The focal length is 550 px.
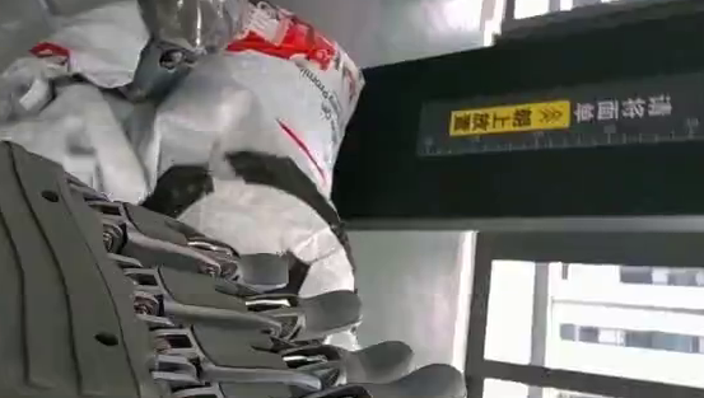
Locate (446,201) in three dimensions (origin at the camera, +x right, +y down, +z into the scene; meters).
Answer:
(0.065, 0.001, 0.383)

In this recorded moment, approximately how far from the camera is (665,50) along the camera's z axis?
0.329 m

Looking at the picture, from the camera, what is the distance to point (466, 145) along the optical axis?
15.15 inches

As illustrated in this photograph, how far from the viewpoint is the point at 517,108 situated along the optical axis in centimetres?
37.1

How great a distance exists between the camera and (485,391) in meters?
1.905

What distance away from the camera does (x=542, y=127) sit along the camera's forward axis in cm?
35.9

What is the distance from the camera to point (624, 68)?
1.112ft

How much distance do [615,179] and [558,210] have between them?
3.7 cm

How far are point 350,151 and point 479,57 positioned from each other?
0.122 meters

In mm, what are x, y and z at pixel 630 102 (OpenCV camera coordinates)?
(169, -59, 332)

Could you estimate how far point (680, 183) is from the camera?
1.026 ft

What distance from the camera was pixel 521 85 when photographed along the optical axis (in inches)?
14.73

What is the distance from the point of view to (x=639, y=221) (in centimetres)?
32.1

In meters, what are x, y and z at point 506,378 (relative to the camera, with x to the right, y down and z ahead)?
(0.524, 0.611, 1.900)
